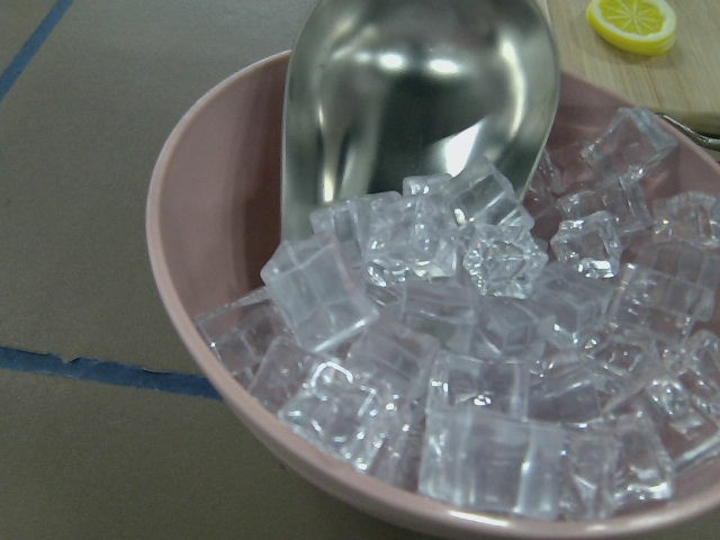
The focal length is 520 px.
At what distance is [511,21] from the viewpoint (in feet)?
0.62

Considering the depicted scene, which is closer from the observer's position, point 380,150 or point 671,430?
point 671,430

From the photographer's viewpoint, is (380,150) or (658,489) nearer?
(658,489)

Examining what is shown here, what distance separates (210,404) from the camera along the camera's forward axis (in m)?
0.22

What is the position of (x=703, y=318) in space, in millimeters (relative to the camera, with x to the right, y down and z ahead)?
(111, 15, 169)

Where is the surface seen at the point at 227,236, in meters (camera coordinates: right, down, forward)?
(-0.051, -0.014, 0.200)

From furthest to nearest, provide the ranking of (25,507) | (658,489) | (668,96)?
(668,96), (25,507), (658,489)

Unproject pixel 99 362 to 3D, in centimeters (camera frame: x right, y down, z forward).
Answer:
(-11.4, 3.9, 22.8)

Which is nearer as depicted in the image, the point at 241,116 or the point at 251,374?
the point at 251,374

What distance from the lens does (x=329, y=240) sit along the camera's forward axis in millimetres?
153

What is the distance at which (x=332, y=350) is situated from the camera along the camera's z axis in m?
0.14

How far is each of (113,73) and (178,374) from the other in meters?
0.21

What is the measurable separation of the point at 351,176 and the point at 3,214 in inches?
7.40

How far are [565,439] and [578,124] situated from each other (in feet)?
0.52

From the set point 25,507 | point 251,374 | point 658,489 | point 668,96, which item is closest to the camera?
point 658,489

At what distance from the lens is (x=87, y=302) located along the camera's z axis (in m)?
0.24

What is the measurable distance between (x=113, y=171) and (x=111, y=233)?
0.04 m

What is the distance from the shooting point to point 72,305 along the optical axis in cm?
24.1

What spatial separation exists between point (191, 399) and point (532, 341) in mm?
146

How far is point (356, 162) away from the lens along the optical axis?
0.20 metres

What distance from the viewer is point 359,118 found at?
196mm

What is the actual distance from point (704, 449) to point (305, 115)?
0.538ft

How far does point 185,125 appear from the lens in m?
0.18
